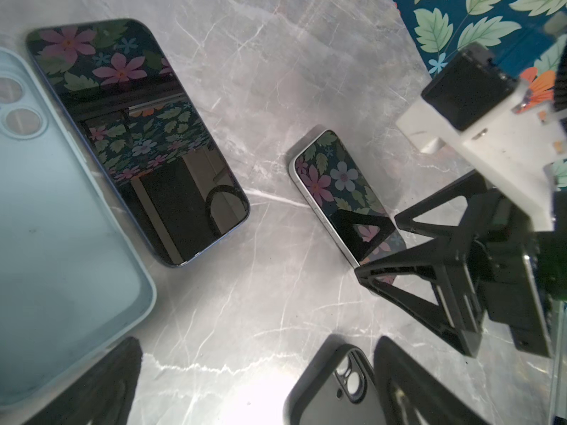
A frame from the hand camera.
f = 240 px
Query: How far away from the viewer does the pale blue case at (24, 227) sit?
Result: 10.4 cm.
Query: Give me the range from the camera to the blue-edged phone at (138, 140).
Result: 13.8 cm.
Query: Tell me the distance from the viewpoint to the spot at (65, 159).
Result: 12.0 cm.
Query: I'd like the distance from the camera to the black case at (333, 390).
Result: 18.4 cm.
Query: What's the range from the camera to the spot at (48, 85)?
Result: 11.9 cm.
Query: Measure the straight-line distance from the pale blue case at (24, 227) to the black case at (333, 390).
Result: 22.0 cm.
